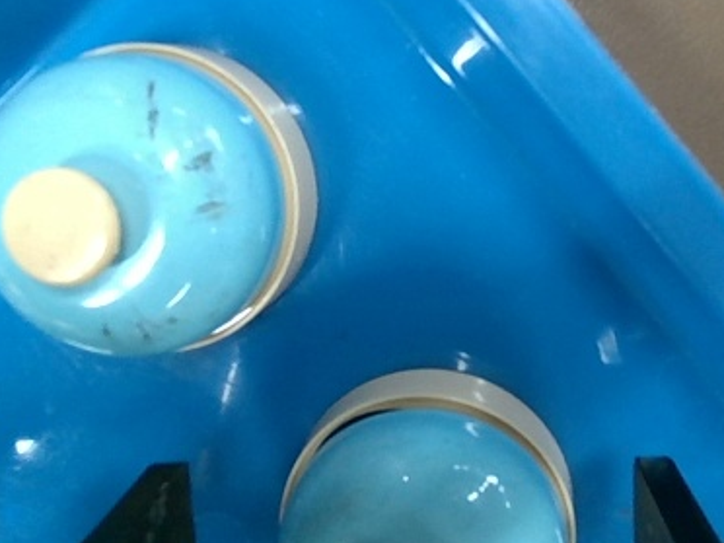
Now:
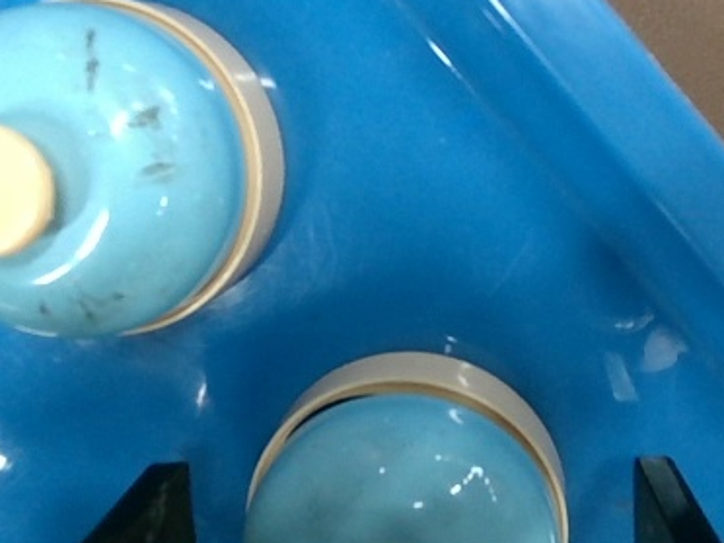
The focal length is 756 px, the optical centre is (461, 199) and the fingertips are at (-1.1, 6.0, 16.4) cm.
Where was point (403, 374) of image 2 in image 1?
[424, 390]
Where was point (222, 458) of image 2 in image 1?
[258, 464]
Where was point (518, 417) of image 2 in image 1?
[528, 427]
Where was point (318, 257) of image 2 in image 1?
[347, 279]
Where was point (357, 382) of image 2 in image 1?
[382, 397]
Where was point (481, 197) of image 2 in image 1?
[491, 220]
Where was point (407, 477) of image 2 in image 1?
[429, 485]
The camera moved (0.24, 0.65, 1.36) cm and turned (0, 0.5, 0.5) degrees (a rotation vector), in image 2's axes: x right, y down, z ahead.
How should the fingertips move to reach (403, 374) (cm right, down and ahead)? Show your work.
Match in image 1: (424, 390)
Lens distortion: small
With the camera's turn undone = (424, 390) rotated by (0, -0.5, -0.5) degrees = (419, 390)
Disparity in x = 419 - 403 = 16 px
Pixels from centre = 419 - 461 = -42 px
Depth = (focal length × move right - pixels from centre × move ahead) / disparity = (756 × 0.24 - (-42) × 1.36) / 16 = (181.44 - (-57.12)) / 16 = 238.56 / 16 = 14.9 cm
Right of the camera = (x - centre x) × depth / focal length = (403 - 461) × 14.9 / 756 = -1.1 cm
Down from the camera = (y - centre y) × depth / focal length = (374 - 199) × 14.9 / 756 = 3.4 cm
From the fingertips = (right, down, depth) - fingertips = (-1.1, 3.4, 14.9) - (-1.1, 6.0, 16.4) = (0.0, -2.6, -1.5) cm
Would closing now pinch that exact spot? no
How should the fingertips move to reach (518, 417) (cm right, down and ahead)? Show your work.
Match in image 1: (528, 427)
Lens distortion: small
With the camera's turn undone = (528, 427) rotated by (0, -0.5, -0.5) degrees = (523, 426)
Disparity in y = 426 - 417 = 9 px, too small to triangulate
Depth ≈ 14.5 cm
Right of the camera = (x - centre x) × depth / focal length = (518 - 461) × 14.5 / 756 = 1.1 cm
Down from the camera = (y - centre y) × depth / focal length = (417 - 199) × 14.5 / 756 = 4.2 cm
From the fingertips = (right, down, depth) - fingertips = (1.1, 4.2, 14.5) - (-1.1, 6.0, 16.4) = (2.2, -1.8, -1.9) cm
Would closing now pinch that exact spot? no
